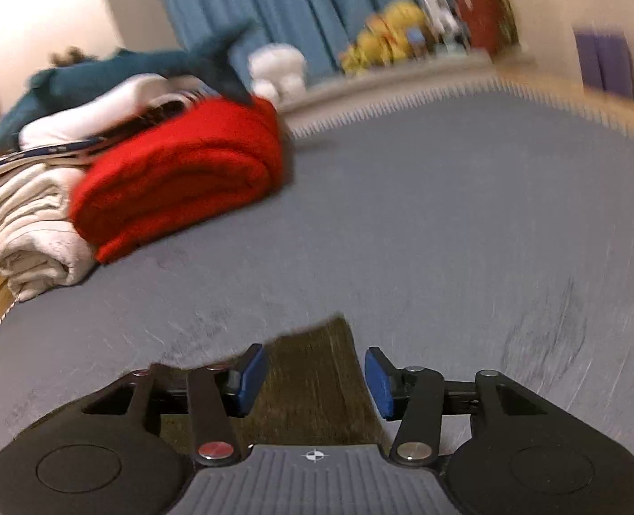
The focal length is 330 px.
Q: So is the spot at pixel (72, 206) further from the camera than 40 cm, would you say?
A: yep
Q: How far is the spot at pixel (424, 62) from me, looking through this camera? A rough figure will do.
A: 105 cm
Q: Need depth of the spot at pixel (411, 290) from the camera. A rough figure will do.
A: 35 cm
Q: does the spot at pixel (452, 354) sit closer to the lens than the spot at pixel (266, 133) does
A: yep
